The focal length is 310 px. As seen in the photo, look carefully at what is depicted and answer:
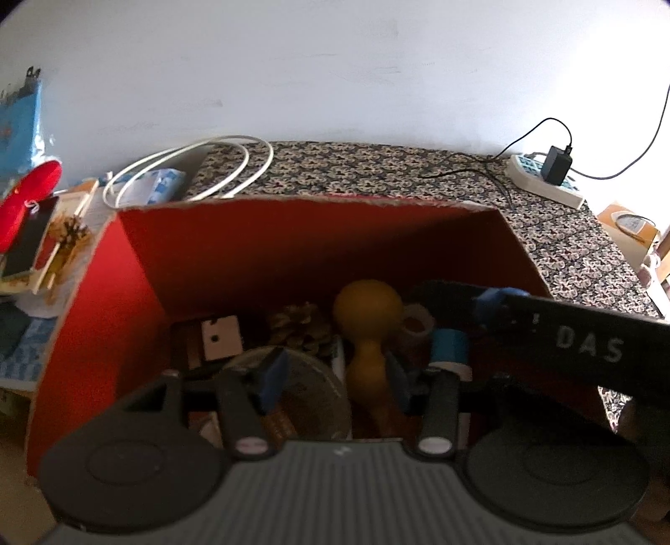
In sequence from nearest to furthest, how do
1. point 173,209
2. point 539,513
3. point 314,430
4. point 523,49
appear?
point 539,513 → point 173,209 → point 314,430 → point 523,49

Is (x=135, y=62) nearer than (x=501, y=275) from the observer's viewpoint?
No

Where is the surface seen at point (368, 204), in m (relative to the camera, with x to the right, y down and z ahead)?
(0.015, -0.051, 0.208)

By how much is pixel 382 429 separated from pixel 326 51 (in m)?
0.531

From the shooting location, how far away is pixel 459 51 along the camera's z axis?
41.6 cm

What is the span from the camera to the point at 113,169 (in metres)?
0.493

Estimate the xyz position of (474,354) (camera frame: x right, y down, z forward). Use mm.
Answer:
(113, 66, 255)

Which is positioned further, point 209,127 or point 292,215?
point 209,127

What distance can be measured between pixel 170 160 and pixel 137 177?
3.10 inches

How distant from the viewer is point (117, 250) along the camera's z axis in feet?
0.594

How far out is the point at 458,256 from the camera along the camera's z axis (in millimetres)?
254

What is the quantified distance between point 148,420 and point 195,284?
0.199m

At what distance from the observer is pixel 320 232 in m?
0.220

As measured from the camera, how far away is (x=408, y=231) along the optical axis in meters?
0.229

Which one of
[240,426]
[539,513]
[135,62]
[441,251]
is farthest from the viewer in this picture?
[135,62]

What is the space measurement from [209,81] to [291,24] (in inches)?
6.70

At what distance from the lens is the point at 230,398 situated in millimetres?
79

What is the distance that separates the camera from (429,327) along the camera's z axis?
0.276 m

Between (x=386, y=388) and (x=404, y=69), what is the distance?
502mm

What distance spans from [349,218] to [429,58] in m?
0.428

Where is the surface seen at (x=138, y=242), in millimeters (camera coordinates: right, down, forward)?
(-159, -29, 200)

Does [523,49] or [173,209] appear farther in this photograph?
[523,49]

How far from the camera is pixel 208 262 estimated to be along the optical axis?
227 mm
